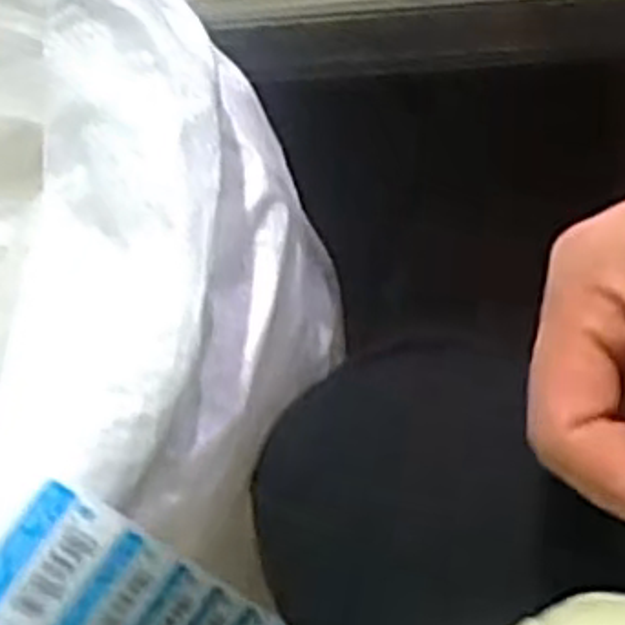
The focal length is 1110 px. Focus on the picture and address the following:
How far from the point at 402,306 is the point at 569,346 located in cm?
83.9

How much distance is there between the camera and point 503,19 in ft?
1.715

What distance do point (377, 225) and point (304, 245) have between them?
62.7 centimetres

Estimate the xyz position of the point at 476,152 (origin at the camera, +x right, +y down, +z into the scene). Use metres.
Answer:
(0.154, -0.151, 1.025)

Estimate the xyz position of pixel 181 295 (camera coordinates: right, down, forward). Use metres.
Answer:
(-0.038, -0.006, 0.337)

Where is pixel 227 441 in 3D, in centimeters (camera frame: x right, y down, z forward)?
(-2.7, 4.2, 37.2)

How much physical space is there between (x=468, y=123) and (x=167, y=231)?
2.302 feet

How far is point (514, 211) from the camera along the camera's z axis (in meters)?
1.061

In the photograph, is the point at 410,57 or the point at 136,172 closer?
the point at 136,172

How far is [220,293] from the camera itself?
38.7 centimetres

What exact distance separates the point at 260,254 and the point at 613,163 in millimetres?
710

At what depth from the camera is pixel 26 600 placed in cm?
30.7

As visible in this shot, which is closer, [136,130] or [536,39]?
[136,130]

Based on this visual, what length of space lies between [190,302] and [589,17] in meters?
0.285

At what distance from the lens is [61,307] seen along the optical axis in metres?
0.347

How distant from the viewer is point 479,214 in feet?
3.493

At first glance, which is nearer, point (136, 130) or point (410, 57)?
point (136, 130)

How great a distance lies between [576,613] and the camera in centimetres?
31.4

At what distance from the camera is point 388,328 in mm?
1114

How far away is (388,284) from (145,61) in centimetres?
75.2

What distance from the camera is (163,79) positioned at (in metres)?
0.362
